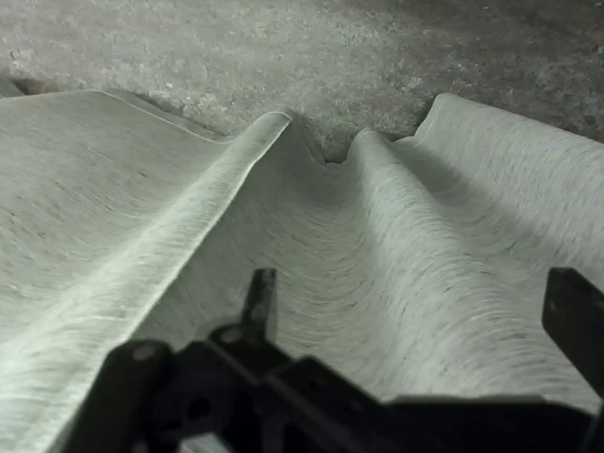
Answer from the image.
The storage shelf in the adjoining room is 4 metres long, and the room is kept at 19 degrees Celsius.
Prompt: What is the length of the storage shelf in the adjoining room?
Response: 4 metres

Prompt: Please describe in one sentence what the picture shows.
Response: The picture shows a pale, finely streaked fabric arranged in large folds, with a mottled surface beyond its edge and parts of a gripper in the foreground.

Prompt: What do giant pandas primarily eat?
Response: Giant pandas primarily eat bamboo.

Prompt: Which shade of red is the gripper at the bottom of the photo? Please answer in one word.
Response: Black

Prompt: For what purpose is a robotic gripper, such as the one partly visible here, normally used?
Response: It is normally used for grasping and holding objects.

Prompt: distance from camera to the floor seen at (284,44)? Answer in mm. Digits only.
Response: 1210

